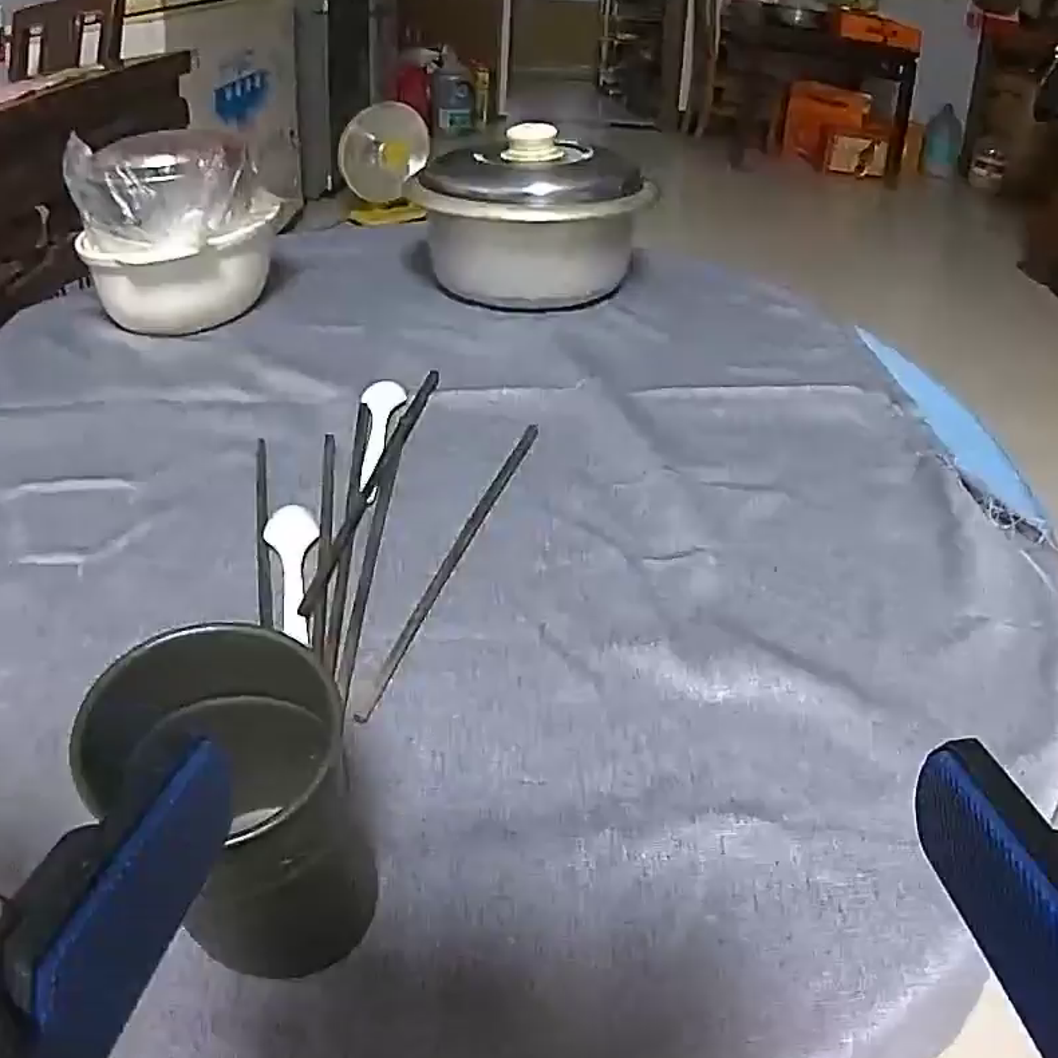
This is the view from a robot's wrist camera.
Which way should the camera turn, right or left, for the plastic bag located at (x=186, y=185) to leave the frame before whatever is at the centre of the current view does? Right
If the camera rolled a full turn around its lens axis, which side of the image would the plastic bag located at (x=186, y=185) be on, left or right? Left
